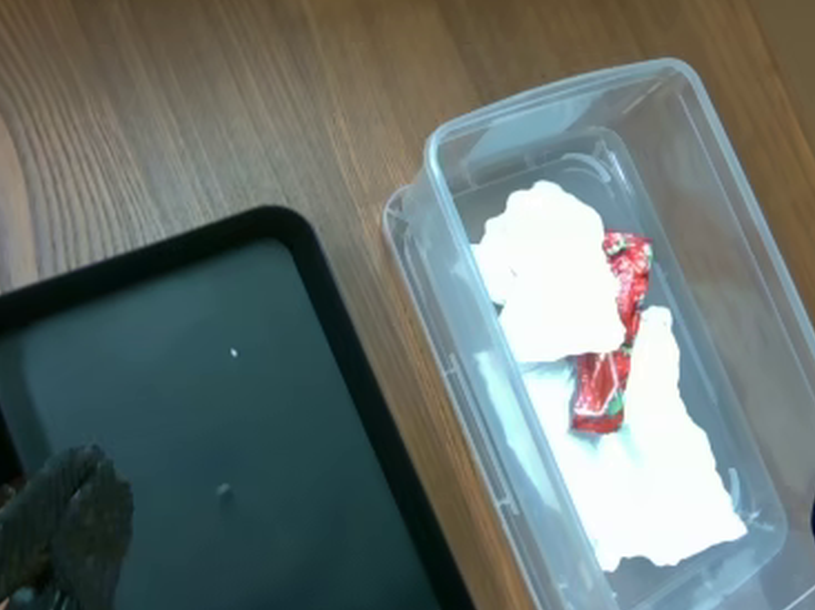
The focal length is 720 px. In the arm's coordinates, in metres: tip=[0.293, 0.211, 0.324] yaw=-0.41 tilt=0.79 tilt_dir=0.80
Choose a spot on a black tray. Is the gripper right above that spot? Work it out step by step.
Black tray: pixel (176, 358)
Spot straight below the gripper: (266, 439)
Gap right in the image: about -0.051 m
Gap up in the image: about 0.042 m
Image right, in the arm's axes = (cos(yaw), sin(yaw)) = (cos(-0.41), sin(-0.41)) = (0.917, -0.399)
Image up, in the arm's axes = (-sin(yaw), cos(yaw)) = (0.399, 0.917)
Move = gap right * image right + gap up * image up = -0.051 * (0.917, -0.399) + 0.042 * (0.399, 0.917) = (-0.030, 0.059) m
Goal = tip + move = (0.293, 0.211) + (-0.030, 0.059) = (0.263, 0.270) m
Length of the move = sqrt((-0.030)^2 + 0.059^2) = 0.066 m
Lined up (within 0.02 m)? 0.066 >= 0.02, so no
